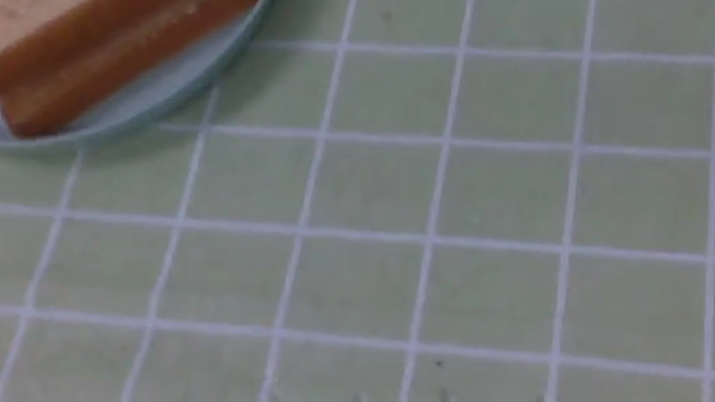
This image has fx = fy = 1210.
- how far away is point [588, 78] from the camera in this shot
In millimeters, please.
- Looks like 444 millimeters.
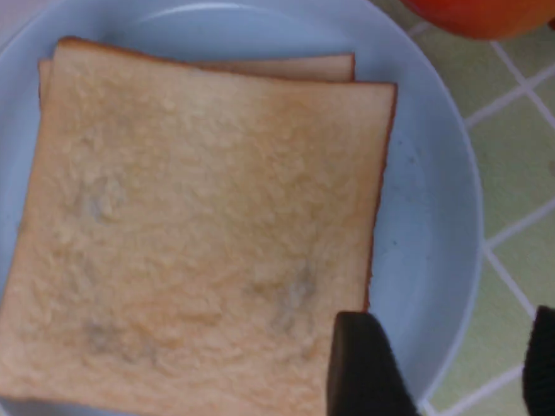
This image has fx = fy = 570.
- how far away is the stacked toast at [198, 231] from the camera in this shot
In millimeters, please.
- Looks like 183 millimeters.
